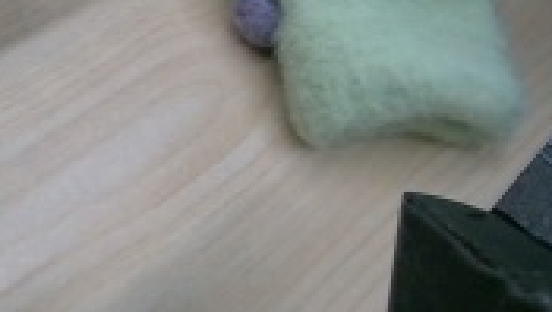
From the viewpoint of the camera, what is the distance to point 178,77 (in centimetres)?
15.4

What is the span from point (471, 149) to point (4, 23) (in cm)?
11.5

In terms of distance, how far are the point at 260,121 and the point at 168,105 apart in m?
0.021

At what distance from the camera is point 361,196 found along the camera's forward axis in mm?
158

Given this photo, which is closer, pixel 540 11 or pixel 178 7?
pixel 178 7

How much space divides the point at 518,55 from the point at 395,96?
0.220 feet

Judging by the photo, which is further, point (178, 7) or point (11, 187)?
point (178, 7)

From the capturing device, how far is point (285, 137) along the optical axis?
0.158m

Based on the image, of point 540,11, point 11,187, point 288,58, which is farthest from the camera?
point 540,11

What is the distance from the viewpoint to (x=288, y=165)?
0.505ft

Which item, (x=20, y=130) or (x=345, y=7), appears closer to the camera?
(x=20, y=130)

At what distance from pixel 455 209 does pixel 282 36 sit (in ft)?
0.256

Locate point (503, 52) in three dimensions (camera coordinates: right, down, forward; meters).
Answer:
(0.053, -0.025, 0.182)

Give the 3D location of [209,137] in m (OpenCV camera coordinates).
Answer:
(-0.015, -0.004, 0.149)

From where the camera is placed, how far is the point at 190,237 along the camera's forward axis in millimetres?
133

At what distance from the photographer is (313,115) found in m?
0.155

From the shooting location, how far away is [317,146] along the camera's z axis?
15.8 cm

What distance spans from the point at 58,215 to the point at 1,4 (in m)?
0.053

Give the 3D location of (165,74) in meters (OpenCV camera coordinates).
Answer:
(-0.025, -0.018, 0.153)

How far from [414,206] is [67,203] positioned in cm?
6.5

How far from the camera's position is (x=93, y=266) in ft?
0.398

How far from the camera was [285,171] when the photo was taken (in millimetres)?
153

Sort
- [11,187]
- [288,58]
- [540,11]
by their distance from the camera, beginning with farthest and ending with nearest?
1. [540,11]
2. [288,58]
3. [11,187]
